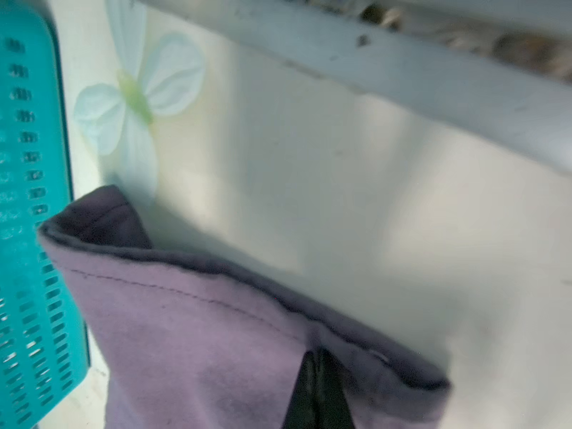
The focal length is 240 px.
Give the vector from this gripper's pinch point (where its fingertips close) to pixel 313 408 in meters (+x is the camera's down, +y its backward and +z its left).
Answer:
(-0.003, 0.027, 0.002)

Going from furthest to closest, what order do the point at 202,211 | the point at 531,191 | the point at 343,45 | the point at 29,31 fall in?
the point at 29,31 > the point at 202,211 > the point at 343,45 > the point at 531,191

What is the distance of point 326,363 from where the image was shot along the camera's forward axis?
0.265 ft

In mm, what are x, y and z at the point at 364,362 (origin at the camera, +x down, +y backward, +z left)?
(50, -83, -28)

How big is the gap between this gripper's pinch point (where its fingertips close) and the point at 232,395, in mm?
57

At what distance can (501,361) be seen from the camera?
0.203 feet

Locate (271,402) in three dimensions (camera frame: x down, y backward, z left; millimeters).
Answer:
(83, -112, 7)

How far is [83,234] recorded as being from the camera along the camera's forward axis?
138mm

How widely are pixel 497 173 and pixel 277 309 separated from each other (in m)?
0.09

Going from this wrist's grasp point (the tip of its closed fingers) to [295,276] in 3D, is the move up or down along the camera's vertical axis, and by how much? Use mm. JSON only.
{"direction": "up", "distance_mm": 30}

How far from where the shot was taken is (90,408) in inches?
11.35

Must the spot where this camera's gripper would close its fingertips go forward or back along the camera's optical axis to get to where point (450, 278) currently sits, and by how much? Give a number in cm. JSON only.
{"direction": "back", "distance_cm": 2.6}

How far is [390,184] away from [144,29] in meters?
0.13

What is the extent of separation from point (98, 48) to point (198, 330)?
14.5cm

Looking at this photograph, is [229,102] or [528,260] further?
[229,102]

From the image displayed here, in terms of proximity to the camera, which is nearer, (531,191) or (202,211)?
(531,191)

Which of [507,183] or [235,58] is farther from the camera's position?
[235,58]

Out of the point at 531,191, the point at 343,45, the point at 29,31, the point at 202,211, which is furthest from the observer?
the point at 29,31

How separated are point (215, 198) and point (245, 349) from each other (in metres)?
0.07

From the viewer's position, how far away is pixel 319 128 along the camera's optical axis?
8.1cm

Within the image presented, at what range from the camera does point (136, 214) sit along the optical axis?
0.496ft

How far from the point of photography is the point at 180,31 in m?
0.11

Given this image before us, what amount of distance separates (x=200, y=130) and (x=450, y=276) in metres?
0.11

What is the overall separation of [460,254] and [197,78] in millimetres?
115

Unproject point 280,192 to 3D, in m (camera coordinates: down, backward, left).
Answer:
(-0.008, -0.094, 0.001)

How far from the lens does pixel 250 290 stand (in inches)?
4.10

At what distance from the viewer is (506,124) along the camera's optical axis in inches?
2.28
